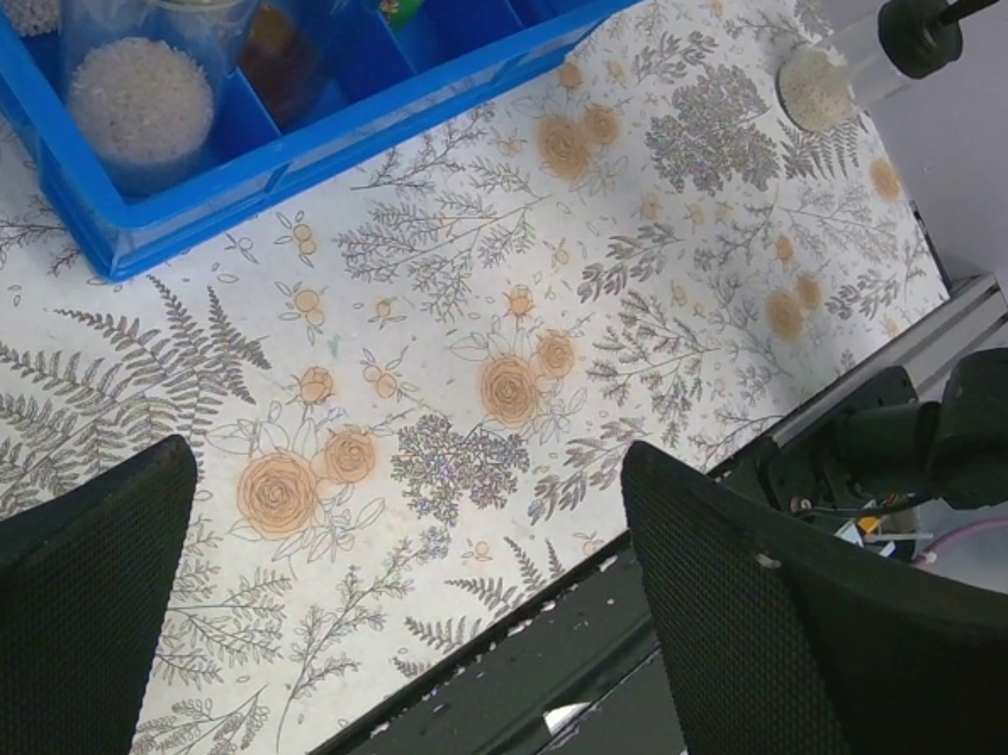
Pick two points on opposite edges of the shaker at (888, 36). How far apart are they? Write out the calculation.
True size ≈ 6.0 cm
Opposite edges: (875, 11), (913, 83)
Size in pixels = √((913 - 875)² + (83 - 11)²) = 81 px
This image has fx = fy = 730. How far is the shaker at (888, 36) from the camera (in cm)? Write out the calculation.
Distance from the camera = focal length × true size / size in pixels = 730 × 6.0 / 81 = 54.1 cm
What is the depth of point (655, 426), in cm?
46.8
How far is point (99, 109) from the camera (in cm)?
27.6
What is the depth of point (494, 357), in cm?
42.2
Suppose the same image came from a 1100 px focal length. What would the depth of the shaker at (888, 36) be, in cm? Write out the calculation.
Distance from the camera = focal length × true size / size in pixels = 1100 × 6.0 / 81 = 81.5 cm
